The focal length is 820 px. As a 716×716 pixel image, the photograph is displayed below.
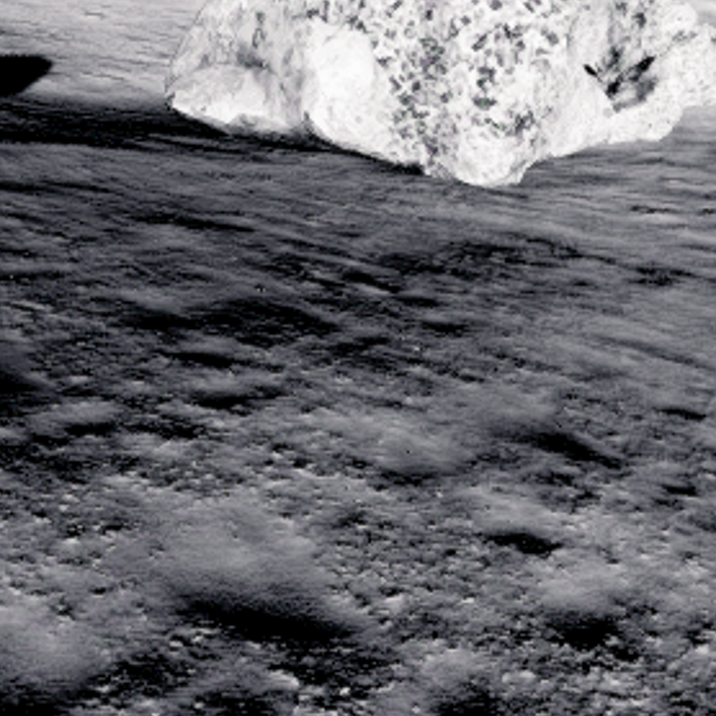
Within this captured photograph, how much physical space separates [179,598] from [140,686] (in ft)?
2.51

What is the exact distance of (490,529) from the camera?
7441mm

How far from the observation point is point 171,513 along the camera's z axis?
6.89 metres

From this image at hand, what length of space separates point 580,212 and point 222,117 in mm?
10975

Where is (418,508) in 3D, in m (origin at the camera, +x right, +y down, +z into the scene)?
(0.55, 1.25, 7.54)

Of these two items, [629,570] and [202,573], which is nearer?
[202,573]

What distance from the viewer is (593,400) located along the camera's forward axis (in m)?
10.3

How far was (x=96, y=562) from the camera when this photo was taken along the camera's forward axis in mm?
6249

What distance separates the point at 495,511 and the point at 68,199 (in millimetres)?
10642

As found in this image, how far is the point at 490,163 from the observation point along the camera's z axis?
20999mm

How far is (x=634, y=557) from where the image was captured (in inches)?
292

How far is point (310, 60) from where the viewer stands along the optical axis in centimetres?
2123

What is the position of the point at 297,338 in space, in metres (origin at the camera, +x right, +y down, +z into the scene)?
(-0.74, -0.31, 10.54)

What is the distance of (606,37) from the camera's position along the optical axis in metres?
38.5

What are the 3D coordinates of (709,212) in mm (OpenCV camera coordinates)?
(9650, -4022, 21752)

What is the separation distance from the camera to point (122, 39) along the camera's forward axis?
46409 mm

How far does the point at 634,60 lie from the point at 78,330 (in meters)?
34.9

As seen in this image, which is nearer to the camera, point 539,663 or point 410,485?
point 539,663

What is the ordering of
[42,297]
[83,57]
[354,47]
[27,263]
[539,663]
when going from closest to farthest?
[539,663] → [42,297] → [27,263] → [354,47] → [83,57]

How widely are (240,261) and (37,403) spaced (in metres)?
5.54

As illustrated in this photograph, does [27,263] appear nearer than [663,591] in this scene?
No

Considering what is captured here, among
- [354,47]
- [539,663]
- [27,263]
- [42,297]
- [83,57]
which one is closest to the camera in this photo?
[539,663]

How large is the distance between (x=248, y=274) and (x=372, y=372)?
3515 millimetres
